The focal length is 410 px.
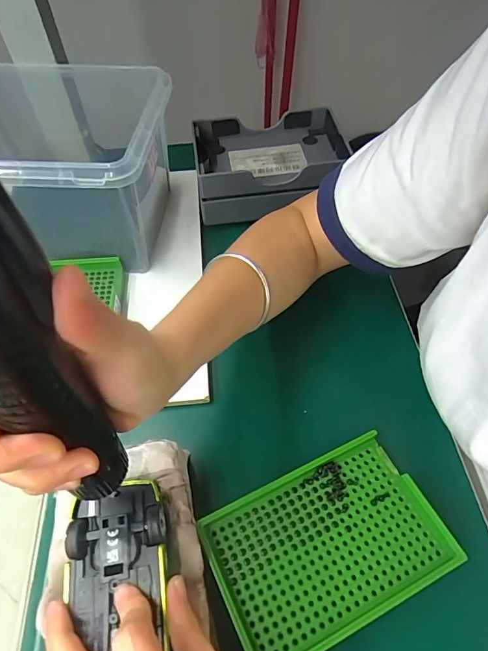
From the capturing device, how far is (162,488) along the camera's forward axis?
254mm

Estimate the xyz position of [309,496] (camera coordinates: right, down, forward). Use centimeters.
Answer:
(4.4, 11.4, 26.9)

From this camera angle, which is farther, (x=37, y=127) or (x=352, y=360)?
(x=37, y=127)

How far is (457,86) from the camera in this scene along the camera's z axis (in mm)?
220

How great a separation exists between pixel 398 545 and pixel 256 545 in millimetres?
88

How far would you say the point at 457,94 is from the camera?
0.219 m

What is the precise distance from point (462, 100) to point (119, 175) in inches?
8.49

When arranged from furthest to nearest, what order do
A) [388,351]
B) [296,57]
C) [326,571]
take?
[296,57], [388,351], [326,571]

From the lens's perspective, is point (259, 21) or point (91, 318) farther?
point (259, 21)

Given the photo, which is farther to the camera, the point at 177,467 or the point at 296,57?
the point at 296,57

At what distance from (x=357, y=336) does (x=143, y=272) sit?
8.20 inches

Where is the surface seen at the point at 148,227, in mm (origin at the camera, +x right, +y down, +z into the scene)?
(-90, -91, 388)

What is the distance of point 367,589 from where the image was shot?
23.6cm

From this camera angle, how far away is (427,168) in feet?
0.775

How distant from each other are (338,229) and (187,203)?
216 mm

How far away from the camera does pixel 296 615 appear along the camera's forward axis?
23.0cm

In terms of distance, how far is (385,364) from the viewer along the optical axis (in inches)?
13.38

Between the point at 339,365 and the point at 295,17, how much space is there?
0.776m

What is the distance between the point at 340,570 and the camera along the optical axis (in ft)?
0.797

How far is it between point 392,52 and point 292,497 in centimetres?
102.5

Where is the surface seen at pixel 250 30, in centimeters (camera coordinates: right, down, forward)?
(1.2, -60.4, 87.7)

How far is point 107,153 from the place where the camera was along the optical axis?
0.554 m

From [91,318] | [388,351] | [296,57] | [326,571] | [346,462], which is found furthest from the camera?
[296,57]
